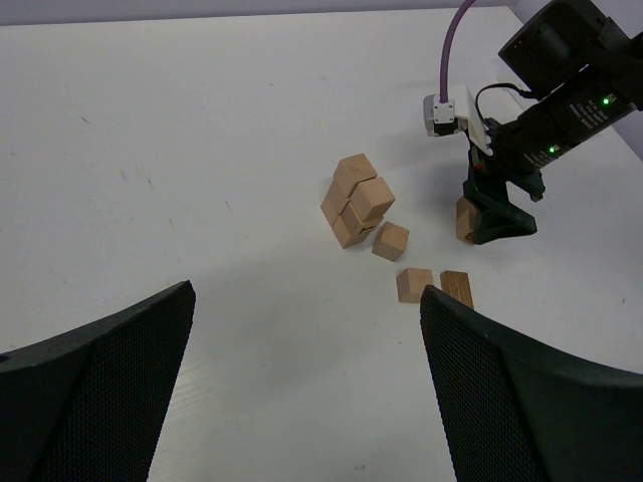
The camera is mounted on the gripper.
- the cube at <372, 198> width estimate: 3.9 centimetres
- the wood block at <392, 240> span across: 3.6 centimetres
- the wood block at <392, 240> / the cube at <372, 198> distance: 7.5 centimetres
- range to the cube at <372, 198>: 38.8 centimetres
